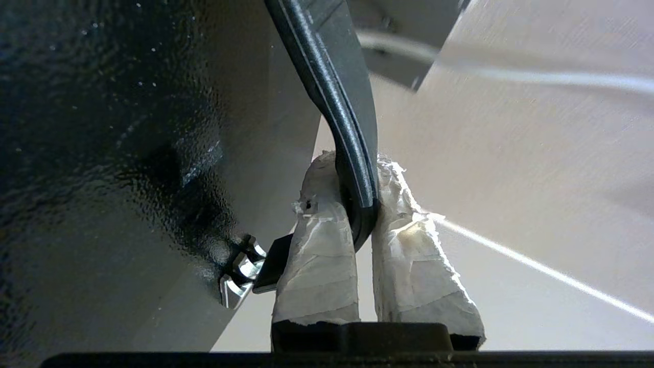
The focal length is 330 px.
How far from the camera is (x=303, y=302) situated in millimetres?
71
